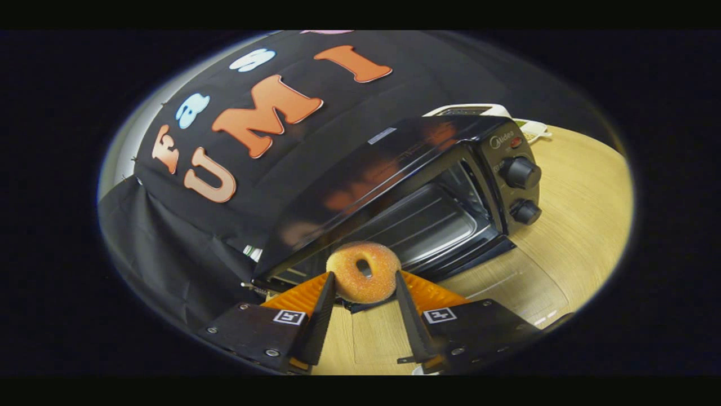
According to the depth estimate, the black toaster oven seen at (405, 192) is 0.154 m from the camera.
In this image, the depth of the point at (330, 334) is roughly 0.276 m.
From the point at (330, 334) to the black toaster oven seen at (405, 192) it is 0.334 m.
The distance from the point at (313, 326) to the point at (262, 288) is 0.187 m.
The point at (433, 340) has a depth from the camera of 0.051 m.
